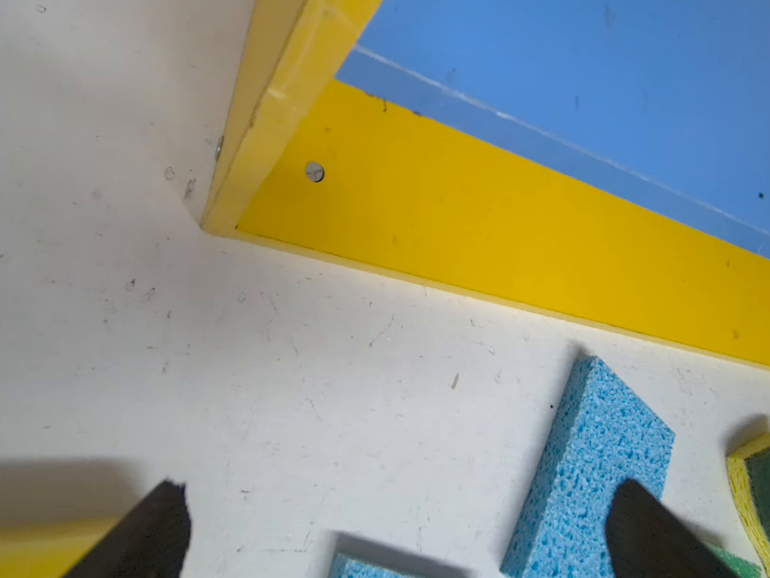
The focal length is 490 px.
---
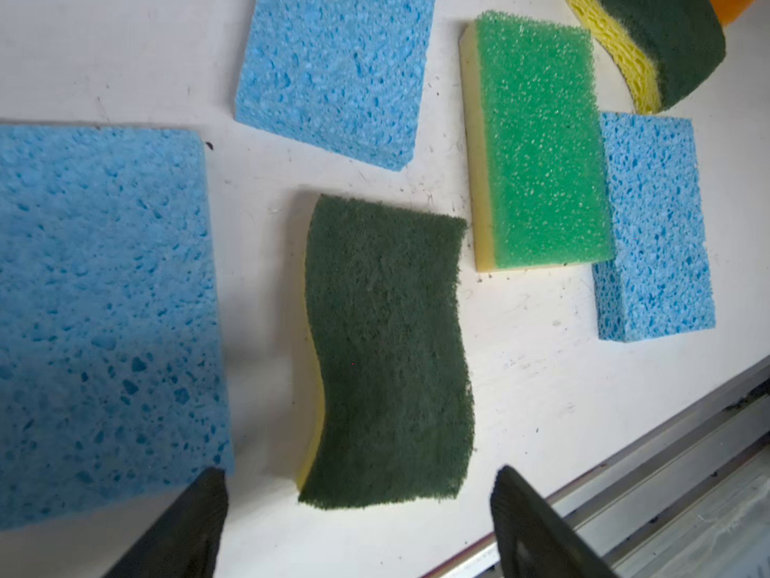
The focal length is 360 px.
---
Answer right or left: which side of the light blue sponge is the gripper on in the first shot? Left.
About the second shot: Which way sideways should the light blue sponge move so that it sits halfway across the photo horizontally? Right.
